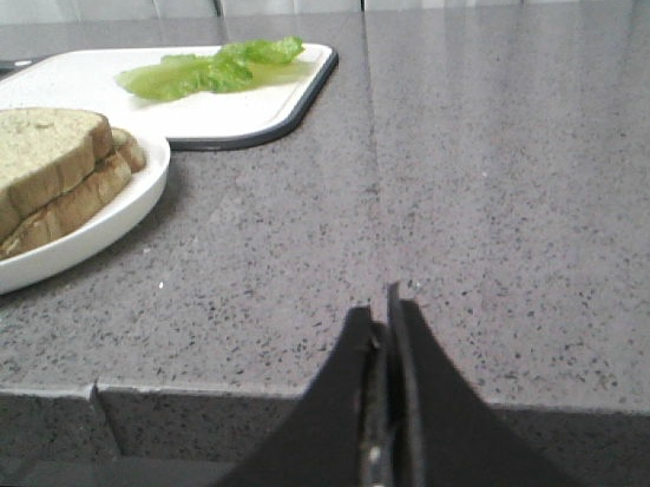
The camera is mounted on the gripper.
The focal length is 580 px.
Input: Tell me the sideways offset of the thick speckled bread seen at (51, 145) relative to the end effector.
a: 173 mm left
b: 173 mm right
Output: a
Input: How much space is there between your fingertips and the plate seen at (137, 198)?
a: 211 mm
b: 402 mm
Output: a
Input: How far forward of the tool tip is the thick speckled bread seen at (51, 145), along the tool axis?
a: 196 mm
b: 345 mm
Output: a
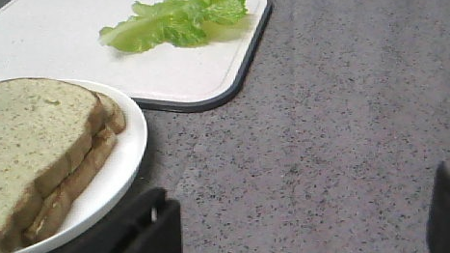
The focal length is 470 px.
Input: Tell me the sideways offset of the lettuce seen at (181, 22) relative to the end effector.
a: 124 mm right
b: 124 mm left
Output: b
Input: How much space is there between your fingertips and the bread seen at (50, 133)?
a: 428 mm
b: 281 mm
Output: b
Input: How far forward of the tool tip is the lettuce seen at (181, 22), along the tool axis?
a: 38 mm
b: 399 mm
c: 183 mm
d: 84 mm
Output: b
